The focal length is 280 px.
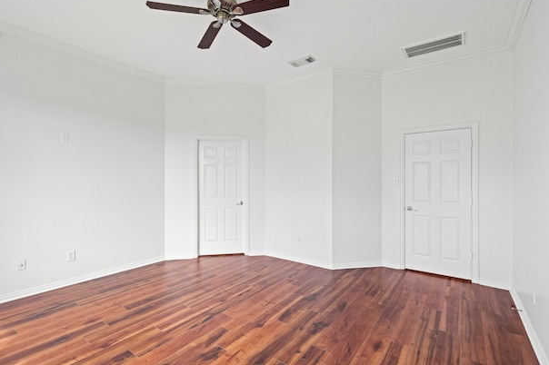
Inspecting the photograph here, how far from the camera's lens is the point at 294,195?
4761 mm

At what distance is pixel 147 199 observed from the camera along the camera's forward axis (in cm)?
453

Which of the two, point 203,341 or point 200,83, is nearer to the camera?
point 203,341

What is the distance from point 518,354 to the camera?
7.23 ft

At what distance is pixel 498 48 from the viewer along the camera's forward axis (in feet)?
11.4

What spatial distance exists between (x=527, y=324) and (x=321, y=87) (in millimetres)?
3698

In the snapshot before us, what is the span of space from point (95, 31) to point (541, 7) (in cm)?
431

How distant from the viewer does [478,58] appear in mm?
3647

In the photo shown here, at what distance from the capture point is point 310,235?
4580mm

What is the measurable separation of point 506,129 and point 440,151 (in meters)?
0.76

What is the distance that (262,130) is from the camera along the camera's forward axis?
509 centimetres

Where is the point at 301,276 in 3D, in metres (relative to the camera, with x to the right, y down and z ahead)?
(0.38, 1.33, 3.99)

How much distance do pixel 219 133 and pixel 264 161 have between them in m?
0.94

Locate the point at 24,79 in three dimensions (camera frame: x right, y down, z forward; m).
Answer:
(-2.87, -1.19, 3.24)

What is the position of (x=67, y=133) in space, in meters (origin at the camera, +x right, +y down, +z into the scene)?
(-2.63, -0.62, 3.60)

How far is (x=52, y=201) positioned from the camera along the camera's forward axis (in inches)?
137

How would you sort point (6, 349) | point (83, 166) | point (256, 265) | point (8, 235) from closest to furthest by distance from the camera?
1. point (6, 349)
2. point (8, 235)
3. point (83, 166)
4. point (256, 265)

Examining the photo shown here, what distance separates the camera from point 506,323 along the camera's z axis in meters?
2.66

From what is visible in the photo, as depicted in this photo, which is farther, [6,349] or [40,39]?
[40,39]

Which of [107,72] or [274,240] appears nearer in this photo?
[107,72]

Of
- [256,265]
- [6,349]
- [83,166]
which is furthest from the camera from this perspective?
[256,265]

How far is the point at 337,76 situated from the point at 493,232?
3.01 meters

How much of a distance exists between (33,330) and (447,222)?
487cm
